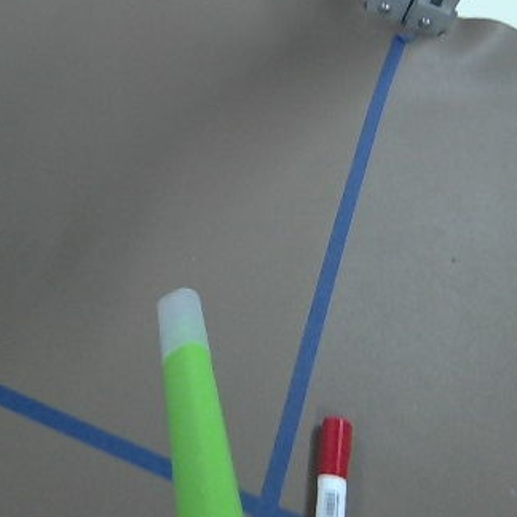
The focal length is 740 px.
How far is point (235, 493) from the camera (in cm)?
16.0
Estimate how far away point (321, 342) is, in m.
0.420
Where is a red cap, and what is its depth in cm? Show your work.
Pixel: (337, 430)
Endpoints: (333, 475), (338, 416)
Size in the image = sqrt((338 - 333)**2 + (475 - 416)**2) = 59 px
Actual size ~ 2.9 cm
Depth = focal length * actual size / size in the image = 740 * 2.9 / 59 = 36.4 cm
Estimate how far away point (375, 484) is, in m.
0.376
